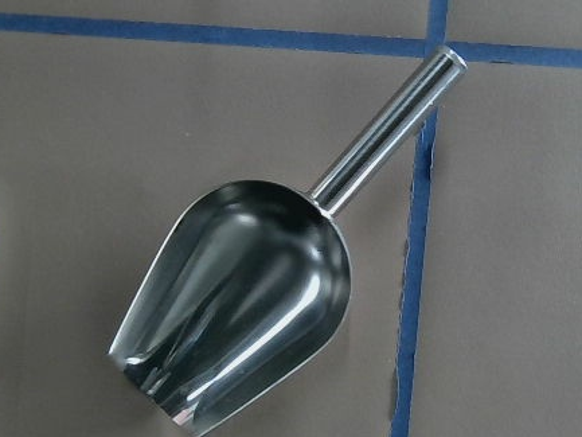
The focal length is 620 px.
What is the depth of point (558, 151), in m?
0.35
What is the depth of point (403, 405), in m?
0.36
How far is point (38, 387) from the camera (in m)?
0.37
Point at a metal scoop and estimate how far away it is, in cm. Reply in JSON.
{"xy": [241, 297], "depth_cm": 33.2}
